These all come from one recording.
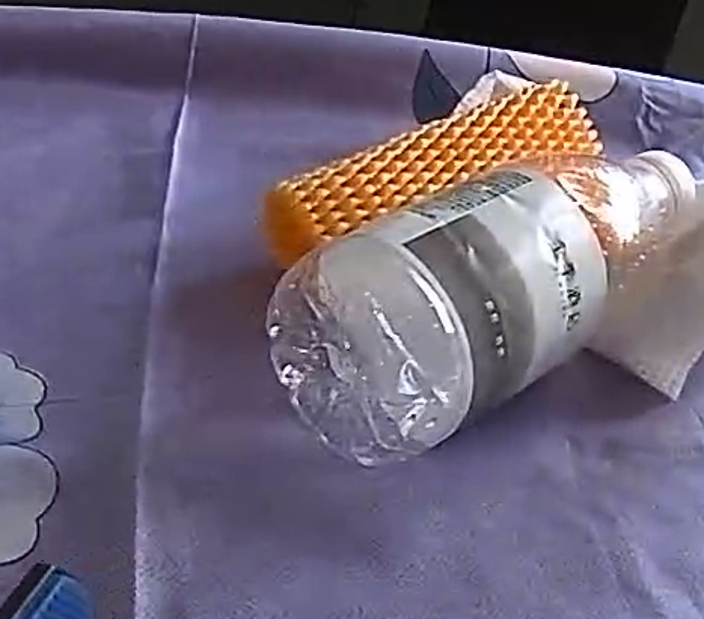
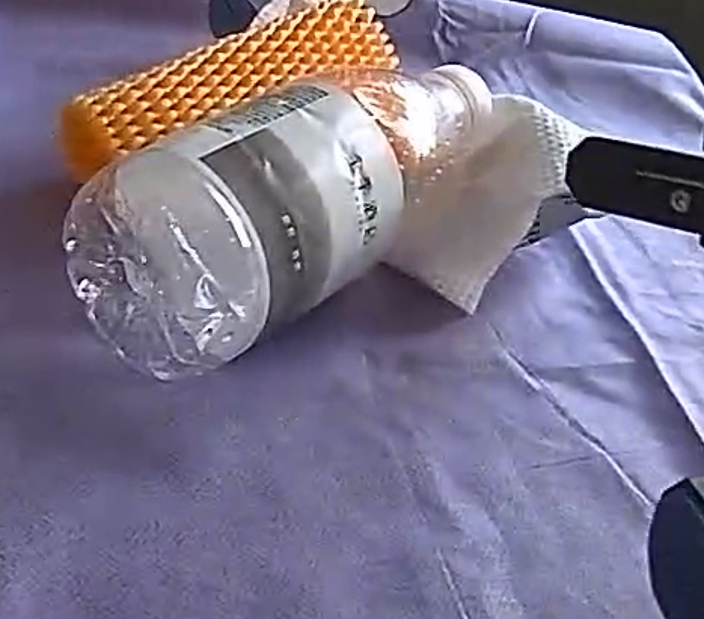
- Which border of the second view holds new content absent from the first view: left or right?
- Right.
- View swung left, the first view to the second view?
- No.
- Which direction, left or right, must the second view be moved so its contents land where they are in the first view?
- Right.
